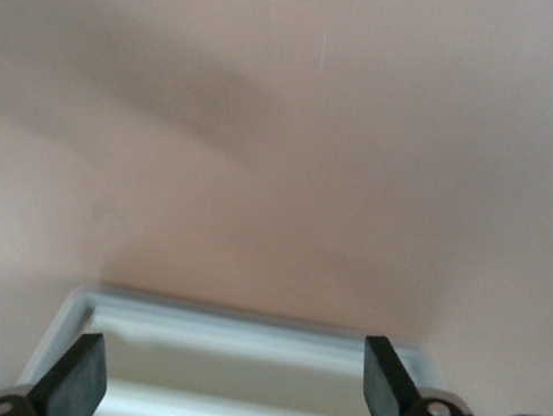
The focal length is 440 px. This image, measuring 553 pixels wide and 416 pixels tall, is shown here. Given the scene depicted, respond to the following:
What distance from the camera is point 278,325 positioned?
0.35m

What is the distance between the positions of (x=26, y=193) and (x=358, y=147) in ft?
0.75

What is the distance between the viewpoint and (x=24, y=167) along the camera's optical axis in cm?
29.0

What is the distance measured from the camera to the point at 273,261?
323 mm

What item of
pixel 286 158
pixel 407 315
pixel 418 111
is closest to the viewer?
pixel 418 111

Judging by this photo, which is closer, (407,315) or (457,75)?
(457,75)

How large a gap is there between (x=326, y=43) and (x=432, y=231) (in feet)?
0.47

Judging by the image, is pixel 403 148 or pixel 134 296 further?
pixel 134 296

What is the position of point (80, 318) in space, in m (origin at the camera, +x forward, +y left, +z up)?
(0.321, 0.145, -0.082)

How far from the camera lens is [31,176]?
0.965 feet

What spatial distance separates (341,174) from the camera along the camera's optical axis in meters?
0.28

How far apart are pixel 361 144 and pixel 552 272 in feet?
0.56

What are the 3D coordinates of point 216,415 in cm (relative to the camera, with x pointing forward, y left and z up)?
(27.5, 3.8, -12.9)

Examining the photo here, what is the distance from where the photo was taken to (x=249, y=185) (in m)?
0.29

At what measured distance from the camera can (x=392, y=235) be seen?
0.996ft

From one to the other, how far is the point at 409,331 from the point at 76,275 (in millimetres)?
268

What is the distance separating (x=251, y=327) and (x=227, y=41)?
0.22 metres

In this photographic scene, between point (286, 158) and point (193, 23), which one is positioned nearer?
point (193, 23)

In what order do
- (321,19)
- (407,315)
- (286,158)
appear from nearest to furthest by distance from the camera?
(321,19) → (286,158) → (407,315)

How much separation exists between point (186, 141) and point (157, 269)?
0.375ft

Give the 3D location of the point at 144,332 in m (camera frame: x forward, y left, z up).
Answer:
(0.339, 0.102, -0.096)

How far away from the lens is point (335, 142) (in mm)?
267

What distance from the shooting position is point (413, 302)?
0.34m
